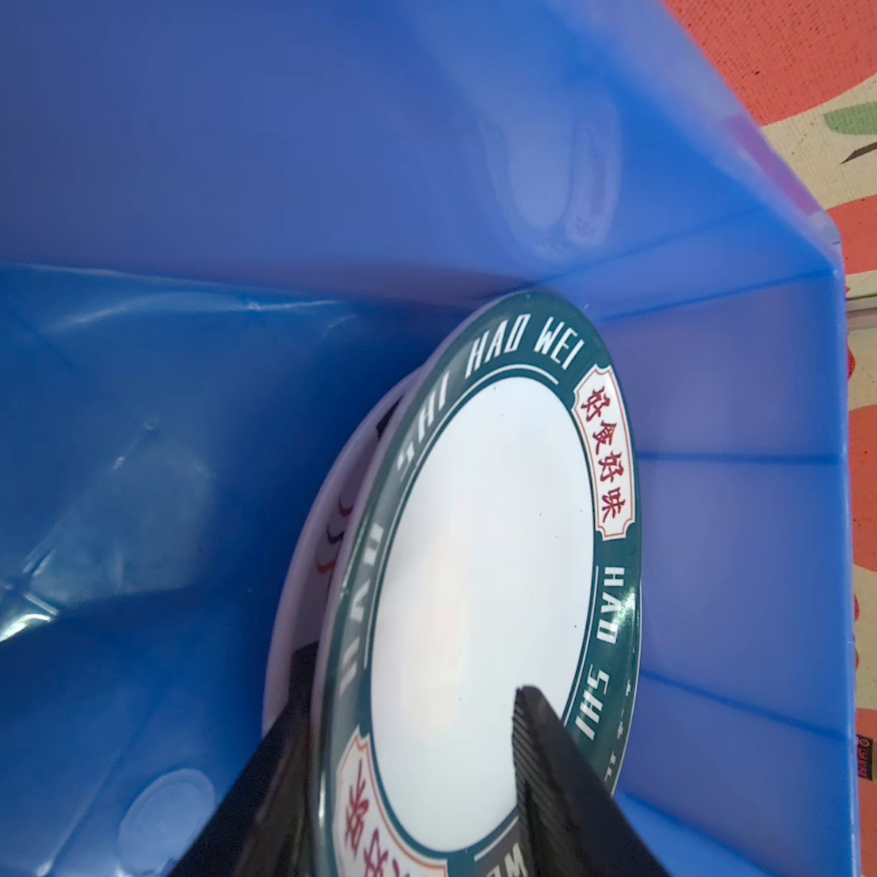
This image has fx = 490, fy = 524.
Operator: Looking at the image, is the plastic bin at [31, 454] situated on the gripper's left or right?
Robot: Left
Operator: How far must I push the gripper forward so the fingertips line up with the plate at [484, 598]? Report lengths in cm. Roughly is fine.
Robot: 5 cm
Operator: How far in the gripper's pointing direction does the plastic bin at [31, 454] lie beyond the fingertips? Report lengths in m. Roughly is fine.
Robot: 0.02 m
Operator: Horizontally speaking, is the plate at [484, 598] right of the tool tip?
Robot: Yes
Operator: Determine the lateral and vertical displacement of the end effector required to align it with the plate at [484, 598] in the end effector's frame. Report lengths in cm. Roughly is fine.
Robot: 2 cm to the right, 3 cm down
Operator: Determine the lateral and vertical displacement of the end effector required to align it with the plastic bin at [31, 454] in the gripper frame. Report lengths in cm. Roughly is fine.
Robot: 7 cm to the left, 4 cm up
